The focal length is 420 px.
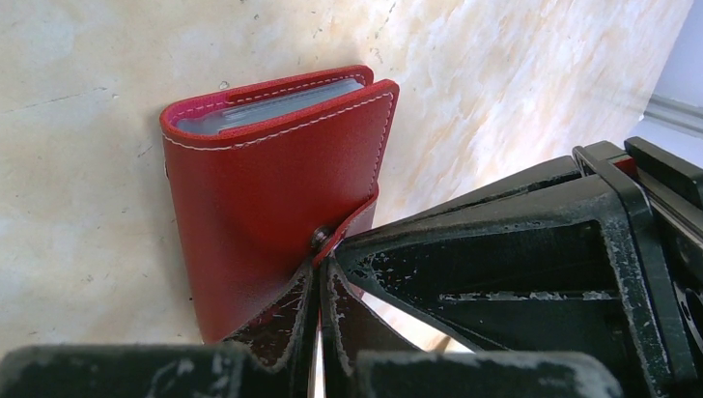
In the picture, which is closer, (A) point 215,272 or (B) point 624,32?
(A) point 215,272

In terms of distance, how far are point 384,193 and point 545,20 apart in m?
0.144

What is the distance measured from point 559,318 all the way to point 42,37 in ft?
0.466

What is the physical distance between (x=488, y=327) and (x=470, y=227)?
36mm

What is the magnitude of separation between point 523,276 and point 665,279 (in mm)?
33

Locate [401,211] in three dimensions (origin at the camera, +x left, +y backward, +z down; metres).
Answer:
(-0.027, -0.233, 0.007)

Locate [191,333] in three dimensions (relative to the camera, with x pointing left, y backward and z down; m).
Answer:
(0.061, -0.155, 0.051)

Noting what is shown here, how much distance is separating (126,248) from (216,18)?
0.224 ft

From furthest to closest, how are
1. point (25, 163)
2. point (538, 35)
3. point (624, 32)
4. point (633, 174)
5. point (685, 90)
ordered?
1. point (685, 90)
2. point (624, 32)
3. point (538, 35)
4. point (633, 174)
5. point (25, 163)

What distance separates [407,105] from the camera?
18.6 centimetres

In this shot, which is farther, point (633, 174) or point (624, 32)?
point (624, 32)

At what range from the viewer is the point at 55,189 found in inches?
3.72

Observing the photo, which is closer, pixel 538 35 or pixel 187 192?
pixel 187 192

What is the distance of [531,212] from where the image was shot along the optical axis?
0.347 ft

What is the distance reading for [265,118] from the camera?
4.66 inches

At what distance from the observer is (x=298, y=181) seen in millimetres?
117

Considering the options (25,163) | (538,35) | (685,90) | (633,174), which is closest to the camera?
(25,163)

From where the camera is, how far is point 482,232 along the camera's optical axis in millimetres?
112

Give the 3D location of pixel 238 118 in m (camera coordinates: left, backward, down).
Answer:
(0.032, -0.115, -0.022)

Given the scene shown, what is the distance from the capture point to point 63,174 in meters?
0.094

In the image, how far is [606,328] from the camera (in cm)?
11.5

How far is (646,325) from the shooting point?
0.325 feet
